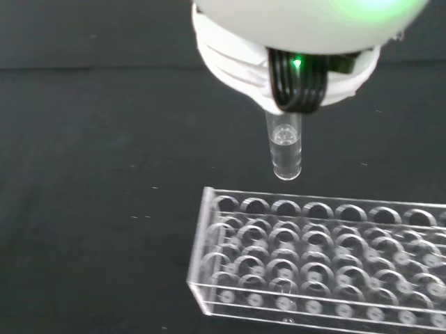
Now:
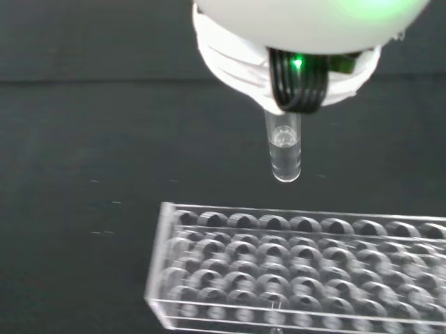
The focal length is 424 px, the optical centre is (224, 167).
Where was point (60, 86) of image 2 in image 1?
[99, 73]
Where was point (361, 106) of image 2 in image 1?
[404, 94]
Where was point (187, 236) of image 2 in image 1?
[225, 223]
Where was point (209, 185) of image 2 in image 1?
[246, 172]
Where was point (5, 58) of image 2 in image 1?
[45, 46]
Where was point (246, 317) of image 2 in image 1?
[284, 305]
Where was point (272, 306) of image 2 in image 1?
[311, 295]
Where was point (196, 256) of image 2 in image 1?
[234, 242]
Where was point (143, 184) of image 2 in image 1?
[180, 171]
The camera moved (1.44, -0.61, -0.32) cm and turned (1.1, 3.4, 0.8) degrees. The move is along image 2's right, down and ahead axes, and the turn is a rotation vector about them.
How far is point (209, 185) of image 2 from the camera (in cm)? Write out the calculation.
Same point in image 1: (246, 172)
Lens distortion: small
With the camera's turn undone = (246, 172) rotated by (-1.1, -3.4, -0.8) degrees = (221, 180)
Parallax in x = 221 - 209 = 12 px
Pixels from centre = 221 - 224 = -3 px
Depth = (focal length · move right - pixels from centre · move ahead) / parallax = (424 · 1.44 - (-3) · (-0.32)) / 12 = (610.56 - 0.96) / 12 = 609.6 / 12 = 50.8 cm
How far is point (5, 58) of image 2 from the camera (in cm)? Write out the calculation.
Same point in image 1: (45, 46)
Lens distortion: small
With the camera's turn undone = (45, 46) rotated by (-1.1, -3.4, -0.8) degrees = (14, 54)
Parallax in x = 14 - 5 = 9 px, too small to triangulate
Depth ≈ 67.0 cm
